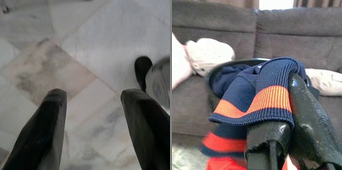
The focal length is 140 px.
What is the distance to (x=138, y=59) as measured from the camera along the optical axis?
0.570 metres

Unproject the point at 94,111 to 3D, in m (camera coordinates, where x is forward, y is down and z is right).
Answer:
(0.644, 0.118, 0.041)

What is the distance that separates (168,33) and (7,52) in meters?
0.713

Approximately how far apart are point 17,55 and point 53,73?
0.200 meters

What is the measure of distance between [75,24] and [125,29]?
20.6 cm

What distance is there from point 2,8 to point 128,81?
2.165 ft

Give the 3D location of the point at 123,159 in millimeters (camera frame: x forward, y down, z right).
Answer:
(655, 341, 173)

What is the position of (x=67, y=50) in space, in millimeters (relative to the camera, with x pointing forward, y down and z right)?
(626, -149, -75)

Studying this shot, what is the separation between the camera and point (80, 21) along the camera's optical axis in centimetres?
60.1

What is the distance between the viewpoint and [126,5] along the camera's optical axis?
561 mm

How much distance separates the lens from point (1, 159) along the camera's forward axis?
85.9 centimetres

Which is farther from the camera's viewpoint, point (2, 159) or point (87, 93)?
point (2, 159)

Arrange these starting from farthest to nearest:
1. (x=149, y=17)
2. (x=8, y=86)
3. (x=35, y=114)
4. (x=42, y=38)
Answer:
(x=8, y=86) → (x=42, y=38) → (x=149, y=17) → (x=35, y=114)

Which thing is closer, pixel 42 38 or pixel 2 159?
pixel 42 38

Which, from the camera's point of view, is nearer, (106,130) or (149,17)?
(149,17)

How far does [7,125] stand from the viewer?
797 millimetres

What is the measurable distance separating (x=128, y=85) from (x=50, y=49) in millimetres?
376

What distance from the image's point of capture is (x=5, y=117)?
78.8 centimetres

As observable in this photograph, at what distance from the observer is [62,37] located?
0.623 metres

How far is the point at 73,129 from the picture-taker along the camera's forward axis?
2.232 ft

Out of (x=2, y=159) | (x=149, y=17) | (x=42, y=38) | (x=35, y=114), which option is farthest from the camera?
(x=2, y=159)

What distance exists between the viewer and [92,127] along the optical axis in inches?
25.93

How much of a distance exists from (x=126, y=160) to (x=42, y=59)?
599mm
